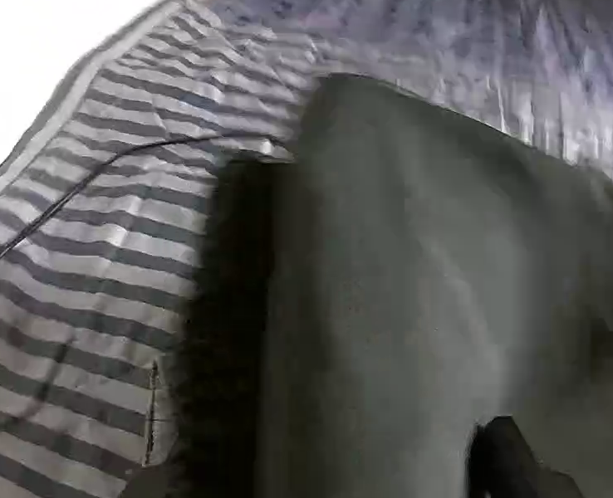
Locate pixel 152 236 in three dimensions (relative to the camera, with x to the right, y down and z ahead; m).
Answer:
(-0.090, -0.008, 0.291)

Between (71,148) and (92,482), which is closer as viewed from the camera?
(92,482)

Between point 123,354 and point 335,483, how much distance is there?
0.599ft

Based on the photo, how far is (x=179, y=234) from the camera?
0.963 feet

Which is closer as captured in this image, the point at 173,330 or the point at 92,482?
the point at 92,482

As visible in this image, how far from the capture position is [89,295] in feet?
0.856

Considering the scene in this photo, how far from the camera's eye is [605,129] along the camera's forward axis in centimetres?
42.4

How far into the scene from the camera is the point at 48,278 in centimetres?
26.5

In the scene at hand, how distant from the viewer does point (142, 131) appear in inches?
13.85

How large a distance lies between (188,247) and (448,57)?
1.143 feet

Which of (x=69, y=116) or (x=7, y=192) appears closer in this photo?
(x=7, y=192)

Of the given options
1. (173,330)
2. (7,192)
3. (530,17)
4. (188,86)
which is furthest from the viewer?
(530,17)

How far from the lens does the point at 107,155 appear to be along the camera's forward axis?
1.092ft

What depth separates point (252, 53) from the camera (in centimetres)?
44.5

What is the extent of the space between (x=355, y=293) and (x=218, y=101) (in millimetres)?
307

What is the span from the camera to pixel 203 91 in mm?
391

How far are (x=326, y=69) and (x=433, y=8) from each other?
0.822ft

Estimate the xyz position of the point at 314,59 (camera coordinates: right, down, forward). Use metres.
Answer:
(0.005, -0.174, 0.448)

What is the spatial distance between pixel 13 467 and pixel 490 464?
0.212 metres

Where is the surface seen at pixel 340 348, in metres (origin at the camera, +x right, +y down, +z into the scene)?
(0.007, 0.021, 0.106)

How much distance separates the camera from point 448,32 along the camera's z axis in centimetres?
53.2

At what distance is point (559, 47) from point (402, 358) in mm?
616

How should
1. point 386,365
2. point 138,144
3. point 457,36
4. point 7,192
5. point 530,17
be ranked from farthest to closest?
1. point 530,17
2. point 457,36
3. point 138,144
4. point 7,192
5. point 386,365
